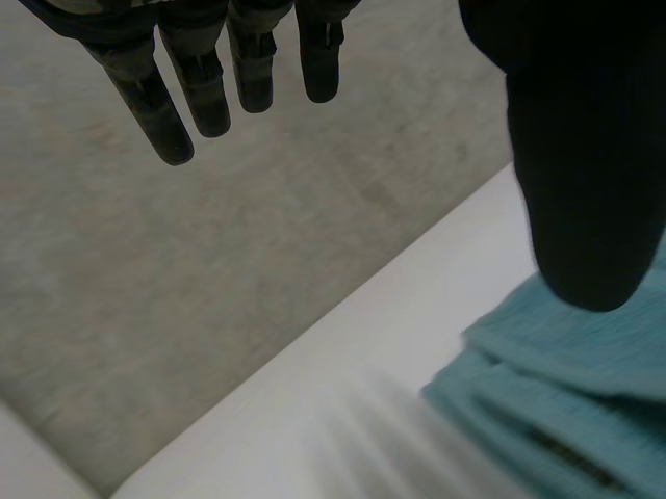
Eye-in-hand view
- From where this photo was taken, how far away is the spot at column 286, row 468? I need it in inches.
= 15.2
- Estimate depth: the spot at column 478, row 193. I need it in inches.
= 27.6
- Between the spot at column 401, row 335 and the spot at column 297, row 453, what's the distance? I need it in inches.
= 6.7
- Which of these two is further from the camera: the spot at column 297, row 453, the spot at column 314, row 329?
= spot at column 314, row 329
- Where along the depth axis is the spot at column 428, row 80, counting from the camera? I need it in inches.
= 27.0
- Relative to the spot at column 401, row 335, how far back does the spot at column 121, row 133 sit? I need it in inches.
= 4.0
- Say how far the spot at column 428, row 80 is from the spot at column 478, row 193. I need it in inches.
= 8.3
